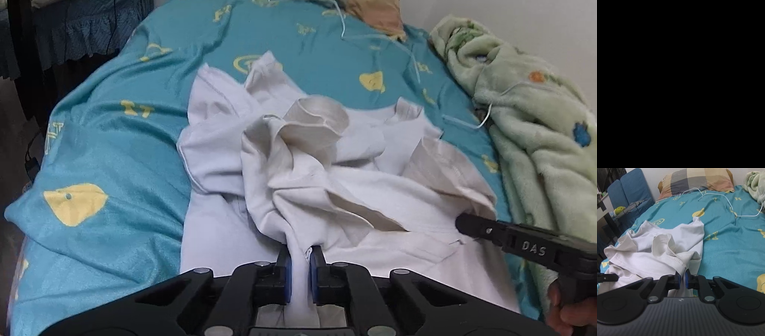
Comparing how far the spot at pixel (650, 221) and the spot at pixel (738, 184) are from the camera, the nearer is the spot at pixel (650, 221).
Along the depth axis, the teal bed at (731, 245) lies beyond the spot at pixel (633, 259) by 2.0 in.
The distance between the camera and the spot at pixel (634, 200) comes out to 43.4 in.
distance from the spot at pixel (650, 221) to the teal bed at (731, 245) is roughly 16.9 in
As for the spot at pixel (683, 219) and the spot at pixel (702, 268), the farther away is the spot at pixel (683, 219).
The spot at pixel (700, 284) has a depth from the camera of 3.0 in.
